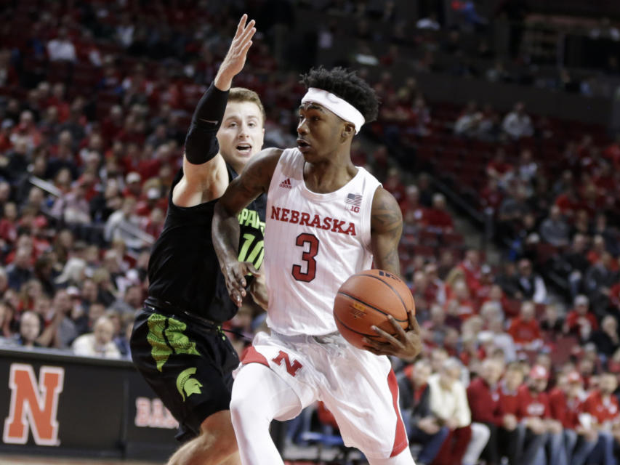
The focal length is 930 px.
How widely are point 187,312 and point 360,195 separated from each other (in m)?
1.11

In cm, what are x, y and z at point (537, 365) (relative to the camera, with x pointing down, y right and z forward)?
(163, 280, 1149)

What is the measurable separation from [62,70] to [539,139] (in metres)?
9.97

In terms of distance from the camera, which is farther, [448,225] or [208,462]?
[448,225]

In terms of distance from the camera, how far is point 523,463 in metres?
10.2

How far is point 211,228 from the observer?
4.52m

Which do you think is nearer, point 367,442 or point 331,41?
point 367,442

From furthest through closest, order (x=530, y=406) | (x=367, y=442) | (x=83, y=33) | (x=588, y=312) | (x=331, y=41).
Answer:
(x=331, y=41), (x=83, y=33), (x=588, y=312), (x=530, y=406), (x=367, y=442)

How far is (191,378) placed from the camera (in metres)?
4.51

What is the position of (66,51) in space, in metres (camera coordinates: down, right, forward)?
(-3.17, -4.26, 16.30)

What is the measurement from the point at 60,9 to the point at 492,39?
1149 centimetres

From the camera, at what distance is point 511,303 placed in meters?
13.7

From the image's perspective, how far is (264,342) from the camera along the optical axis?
422 cm

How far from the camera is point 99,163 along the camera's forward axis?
41.8 ft

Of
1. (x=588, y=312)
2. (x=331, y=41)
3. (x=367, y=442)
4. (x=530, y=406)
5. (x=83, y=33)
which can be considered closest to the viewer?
(x=367, y=442)

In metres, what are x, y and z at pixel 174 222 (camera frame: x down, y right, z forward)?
(-0.05, -0.68, 4.68)

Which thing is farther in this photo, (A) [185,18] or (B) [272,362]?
(A) [185,18]

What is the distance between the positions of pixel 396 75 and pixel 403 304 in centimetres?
1806

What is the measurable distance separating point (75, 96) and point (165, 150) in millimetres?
2661

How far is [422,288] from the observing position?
12.8 metres

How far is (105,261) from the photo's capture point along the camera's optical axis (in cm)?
1064

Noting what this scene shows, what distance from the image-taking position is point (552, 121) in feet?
69.7

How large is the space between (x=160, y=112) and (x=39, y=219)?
14.8 ft
